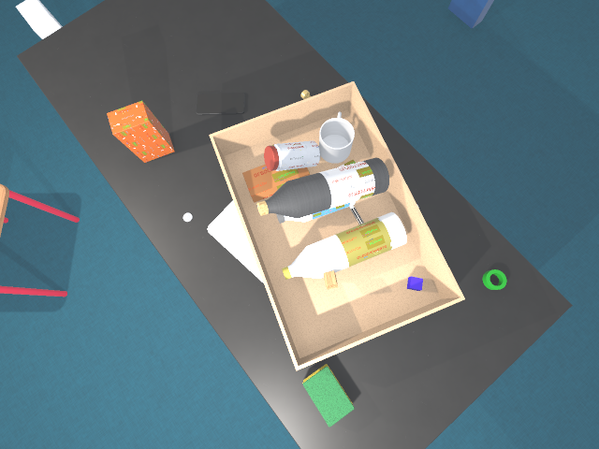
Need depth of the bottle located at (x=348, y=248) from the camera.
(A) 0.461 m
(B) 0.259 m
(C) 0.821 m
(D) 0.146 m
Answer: C
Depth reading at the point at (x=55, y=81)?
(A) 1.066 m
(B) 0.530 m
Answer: A
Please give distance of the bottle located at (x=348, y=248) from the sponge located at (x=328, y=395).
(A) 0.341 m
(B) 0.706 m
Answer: A
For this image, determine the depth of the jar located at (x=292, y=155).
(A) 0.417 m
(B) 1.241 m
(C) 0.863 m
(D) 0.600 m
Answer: C
